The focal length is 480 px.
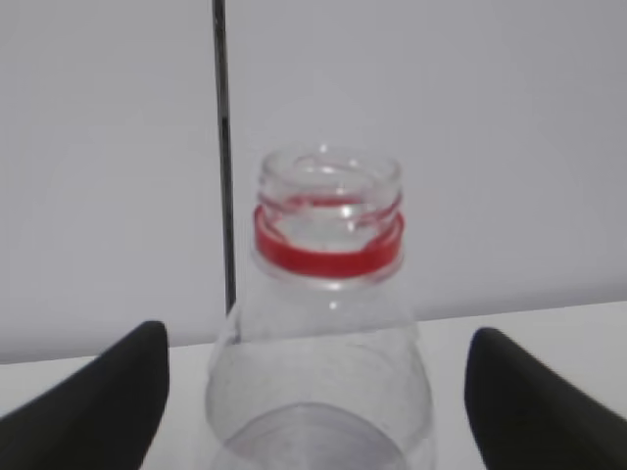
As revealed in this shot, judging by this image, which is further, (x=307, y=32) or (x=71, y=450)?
(x=307, y=32)

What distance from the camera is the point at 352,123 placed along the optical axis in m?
0.345

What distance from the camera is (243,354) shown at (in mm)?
372

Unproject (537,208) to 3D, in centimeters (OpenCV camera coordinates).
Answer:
(18.8, -0.9, 40.8)

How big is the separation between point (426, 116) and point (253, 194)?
139 mm

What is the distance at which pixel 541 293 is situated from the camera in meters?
0.452

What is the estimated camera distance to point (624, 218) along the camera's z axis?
43.0 cm

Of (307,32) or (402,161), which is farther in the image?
(402,161)

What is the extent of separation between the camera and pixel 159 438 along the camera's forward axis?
0.984 feet

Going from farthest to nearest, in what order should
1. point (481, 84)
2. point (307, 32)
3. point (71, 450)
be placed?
point (481, 84)
point (307, 32)
point (71, 450)

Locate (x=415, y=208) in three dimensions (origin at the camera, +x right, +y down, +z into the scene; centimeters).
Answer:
(8.2, -0.9, 38.6)

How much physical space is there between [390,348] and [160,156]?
0.748 ft

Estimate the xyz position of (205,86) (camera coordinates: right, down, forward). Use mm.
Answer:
(-71, -87, 317)

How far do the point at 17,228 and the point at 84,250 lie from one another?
0.147ft

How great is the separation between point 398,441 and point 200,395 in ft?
0.444

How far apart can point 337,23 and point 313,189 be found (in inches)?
4.55

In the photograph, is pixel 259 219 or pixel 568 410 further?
pixel 259 219

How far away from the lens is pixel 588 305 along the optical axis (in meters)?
0.450

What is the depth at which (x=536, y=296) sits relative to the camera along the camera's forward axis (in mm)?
452

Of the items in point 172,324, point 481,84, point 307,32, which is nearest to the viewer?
point 307,32

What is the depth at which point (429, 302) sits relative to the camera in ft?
1.409

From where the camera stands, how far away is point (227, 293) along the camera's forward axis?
0.385 metres

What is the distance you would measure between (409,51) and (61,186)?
0.253 m
